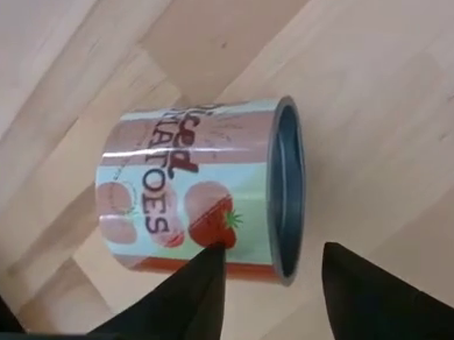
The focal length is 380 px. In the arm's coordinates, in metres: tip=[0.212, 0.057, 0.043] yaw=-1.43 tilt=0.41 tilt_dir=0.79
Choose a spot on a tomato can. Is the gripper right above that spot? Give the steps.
Tomato can: at (199, 193)
Spot straight below the gripper: (272, 257)
Offset right in the image ≈ -0.020 m
Offset up in the image ≈ 0.018 m
Image right, in the arm's axes = (cos(yaw), sin(yaw)) = (cos(-1.43), sin(-1.43)) = (0.140, -0.990)
Image up, in the arm's axes = (-sin(yaw), cos(yaw)) = (0.990, 0.140)
Move = offset right · image right + offset up · image up = -0.020 · (0.140, -0.990) + 0.018 · (0.990, 0.140) = (0.015, 0.022) m
Target = tip + move = (0.212, 0.057) + (0.015, 0.022) = (0.227, 0.079) m
Length of the move = √(0.015² + 0.022²) = 0.027 m
Lined up (within 0.02 m)? 0.027 ≥ 0.02, so no
